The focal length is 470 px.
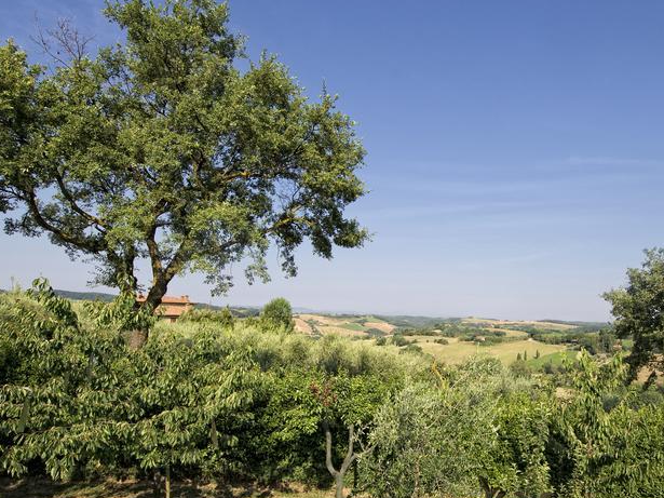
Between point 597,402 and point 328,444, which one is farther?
point 328,444

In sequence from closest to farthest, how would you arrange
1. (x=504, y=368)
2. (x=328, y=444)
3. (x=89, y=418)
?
(x=89, y=418) → (x=328, y=444) → (x=504, y=368)

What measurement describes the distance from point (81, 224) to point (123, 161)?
3396 mm

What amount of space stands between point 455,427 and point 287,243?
465 inches

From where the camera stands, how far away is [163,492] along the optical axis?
1131cm

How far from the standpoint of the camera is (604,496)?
10.5 m

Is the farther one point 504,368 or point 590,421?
point 504,368

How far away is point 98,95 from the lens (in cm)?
1667

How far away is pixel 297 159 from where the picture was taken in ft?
58.0

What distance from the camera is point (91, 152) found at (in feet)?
50.3

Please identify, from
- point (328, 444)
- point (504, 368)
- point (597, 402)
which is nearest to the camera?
point (597, 402)

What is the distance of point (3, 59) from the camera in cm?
1539

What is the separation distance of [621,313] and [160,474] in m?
19.6

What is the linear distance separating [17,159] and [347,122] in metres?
10.0

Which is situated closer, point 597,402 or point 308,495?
point 597,402

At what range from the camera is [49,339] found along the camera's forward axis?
9163 millimetres

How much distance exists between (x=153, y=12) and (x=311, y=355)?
15.1 m

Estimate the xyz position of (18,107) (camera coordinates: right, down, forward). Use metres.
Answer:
(-8.83, -3.97, 15.63)

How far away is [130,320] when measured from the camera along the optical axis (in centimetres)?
945

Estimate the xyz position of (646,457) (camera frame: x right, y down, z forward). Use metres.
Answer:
(7.93, 5.26, 10.31)

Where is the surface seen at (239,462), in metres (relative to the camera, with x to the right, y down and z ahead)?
(-2.35, 5.64, 12.34)

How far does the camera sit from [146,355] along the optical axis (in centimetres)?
936

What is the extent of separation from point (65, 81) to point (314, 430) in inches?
520
